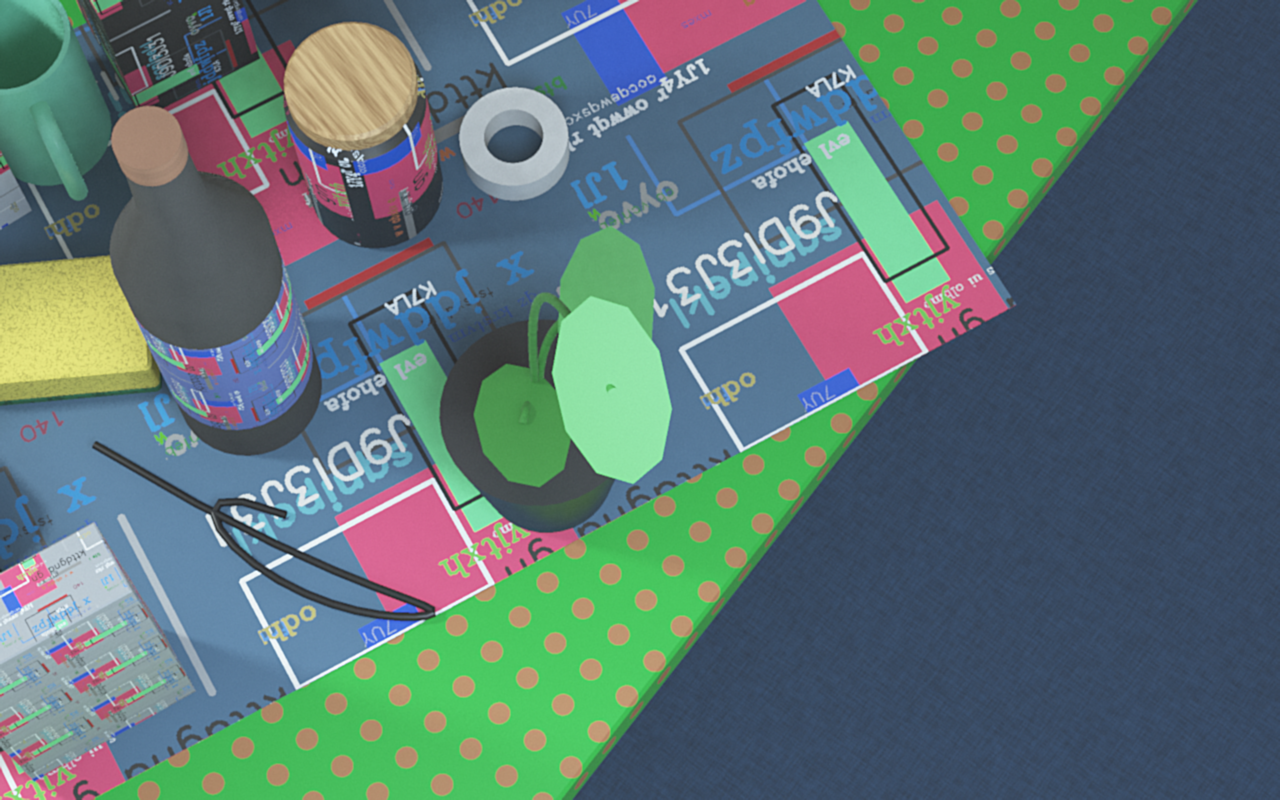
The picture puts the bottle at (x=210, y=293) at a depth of 1.3 m.
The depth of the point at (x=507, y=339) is 1.4 m.
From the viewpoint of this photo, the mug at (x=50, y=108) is 1.5 m away.
